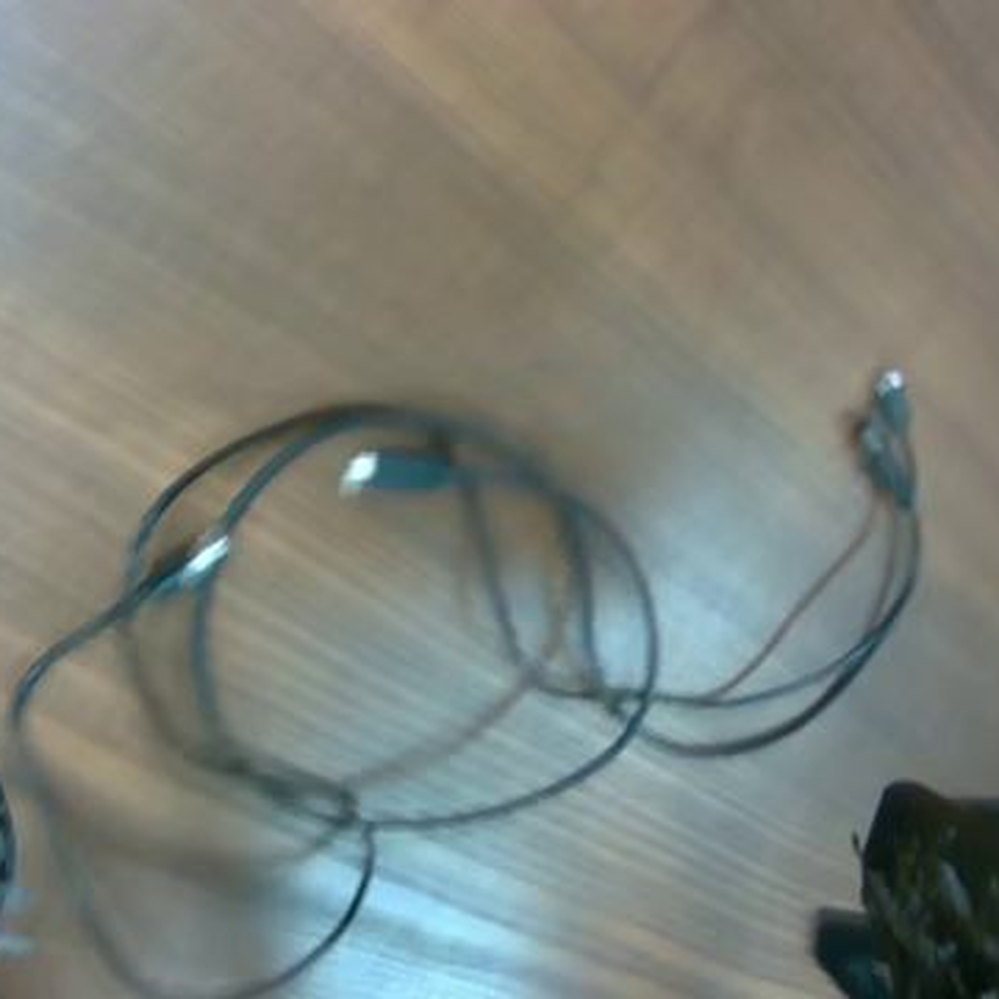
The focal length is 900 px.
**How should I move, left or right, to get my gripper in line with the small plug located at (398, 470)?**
In this image, the small plug located at (398, 470) sits on the gripper's left.

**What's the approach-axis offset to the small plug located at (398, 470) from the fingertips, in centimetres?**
In the gripper's forward direction, the gap from the tips to the small plug located at (398, 470) measures 21.6 centimetres.

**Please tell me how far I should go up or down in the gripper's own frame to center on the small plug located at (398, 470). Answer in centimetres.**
The up/down move of the end effector in its own frame that lines it up with the small plug located at (398, 470) is 5.7 centimetres down.

